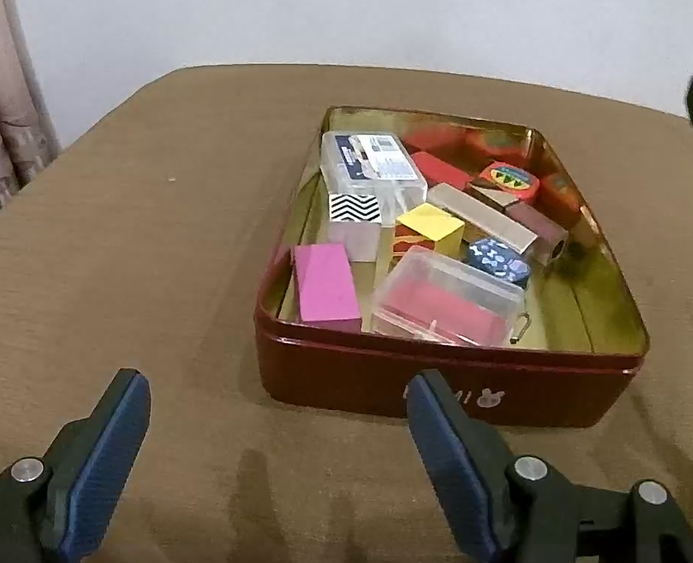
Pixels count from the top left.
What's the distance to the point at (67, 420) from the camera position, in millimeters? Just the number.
197
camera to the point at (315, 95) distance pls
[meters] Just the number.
0.537
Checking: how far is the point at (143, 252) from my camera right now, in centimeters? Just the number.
30.4
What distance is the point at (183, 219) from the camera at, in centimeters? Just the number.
33.6
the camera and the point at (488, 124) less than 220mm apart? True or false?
False.
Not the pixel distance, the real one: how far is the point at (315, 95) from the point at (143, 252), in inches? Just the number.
13.0
